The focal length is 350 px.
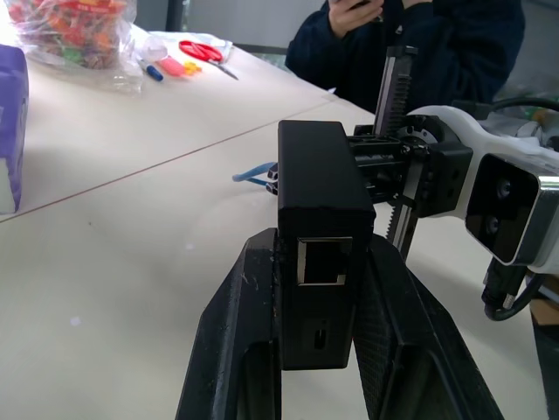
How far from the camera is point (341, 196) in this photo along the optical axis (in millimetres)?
75

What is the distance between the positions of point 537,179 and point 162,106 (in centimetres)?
39.2

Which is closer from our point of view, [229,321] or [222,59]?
[229,321]

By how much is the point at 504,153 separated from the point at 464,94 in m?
0.619

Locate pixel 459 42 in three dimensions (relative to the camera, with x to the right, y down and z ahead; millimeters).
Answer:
(353, -330, 665)

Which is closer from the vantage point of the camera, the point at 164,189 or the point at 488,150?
the point at 488,150

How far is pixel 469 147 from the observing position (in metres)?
0.171

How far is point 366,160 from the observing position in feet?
0.552

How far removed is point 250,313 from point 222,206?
24.4cm

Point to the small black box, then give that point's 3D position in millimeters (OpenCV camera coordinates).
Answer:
(316, 228), at (8, 4, 73)

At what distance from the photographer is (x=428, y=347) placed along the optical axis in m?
0.059

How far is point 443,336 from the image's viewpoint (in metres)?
0.061

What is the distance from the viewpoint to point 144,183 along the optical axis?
0.964ft

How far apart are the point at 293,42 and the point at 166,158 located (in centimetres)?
56.1

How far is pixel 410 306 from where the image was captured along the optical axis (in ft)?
0.214

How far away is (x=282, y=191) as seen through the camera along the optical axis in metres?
0.077

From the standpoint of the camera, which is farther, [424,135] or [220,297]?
[424,135]

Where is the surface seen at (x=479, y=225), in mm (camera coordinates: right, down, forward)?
(92, 7, 157)
